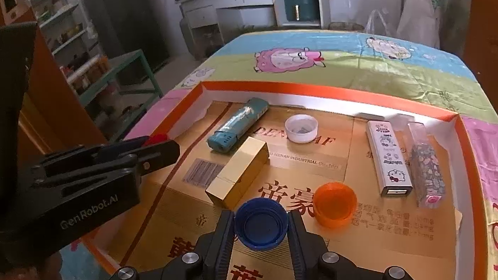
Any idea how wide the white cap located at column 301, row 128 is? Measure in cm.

approx. 3.0 cm

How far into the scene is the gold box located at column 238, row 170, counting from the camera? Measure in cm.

approx. 16.3 cm

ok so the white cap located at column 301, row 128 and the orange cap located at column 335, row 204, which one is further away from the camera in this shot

the white cap

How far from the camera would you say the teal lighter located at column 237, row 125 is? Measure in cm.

approx. 21.2 cm

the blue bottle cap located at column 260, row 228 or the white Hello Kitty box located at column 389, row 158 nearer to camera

the blue bottle cap

